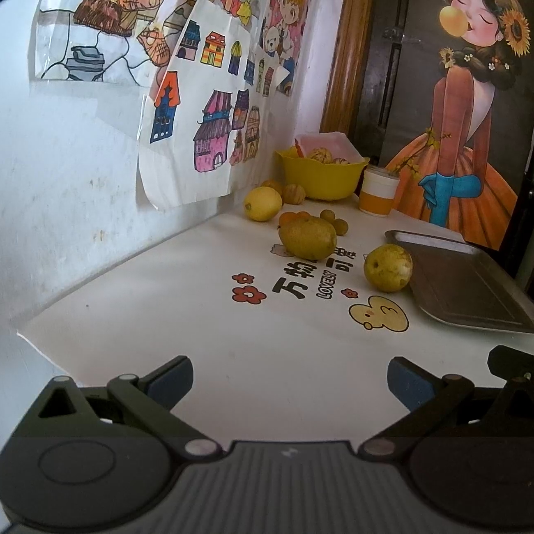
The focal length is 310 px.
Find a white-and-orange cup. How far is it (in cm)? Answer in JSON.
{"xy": [380, 184], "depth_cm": 61.7}
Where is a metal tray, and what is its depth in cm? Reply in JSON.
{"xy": [459, 286], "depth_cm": 37.9}
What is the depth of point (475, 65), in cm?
71.4
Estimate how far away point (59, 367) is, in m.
0.145
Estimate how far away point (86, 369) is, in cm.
15.2
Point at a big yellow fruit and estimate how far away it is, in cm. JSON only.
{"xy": [389, 264], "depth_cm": 29.7}
